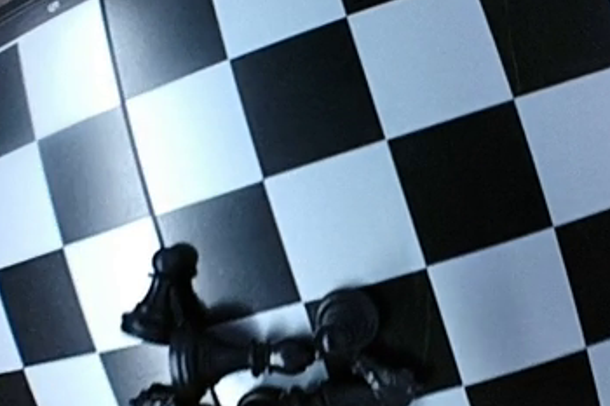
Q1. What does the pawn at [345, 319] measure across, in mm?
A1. 16

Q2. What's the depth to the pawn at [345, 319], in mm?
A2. 139

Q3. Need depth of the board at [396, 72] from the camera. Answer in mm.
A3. 139

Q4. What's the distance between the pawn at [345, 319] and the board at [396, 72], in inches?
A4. 2.4

